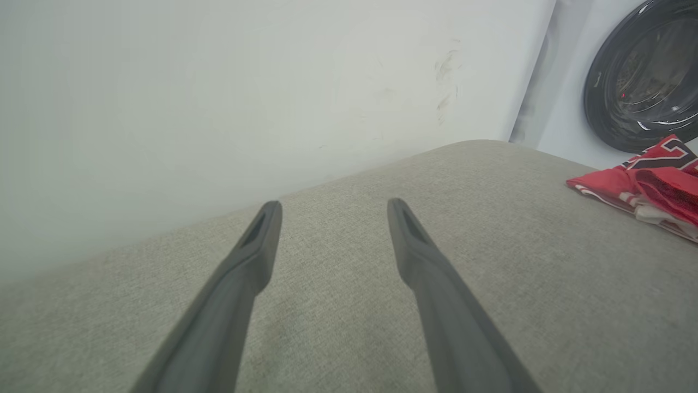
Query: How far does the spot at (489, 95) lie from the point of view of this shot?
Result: Looks like 0.786 m.
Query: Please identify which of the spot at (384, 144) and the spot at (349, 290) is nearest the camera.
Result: The spot at (349, 290) is nearer the lens.
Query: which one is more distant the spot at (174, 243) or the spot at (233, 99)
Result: The spot at (233, 99) is the more distant one.
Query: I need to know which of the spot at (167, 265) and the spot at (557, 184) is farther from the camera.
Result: The spot at (557, 184) is farther.
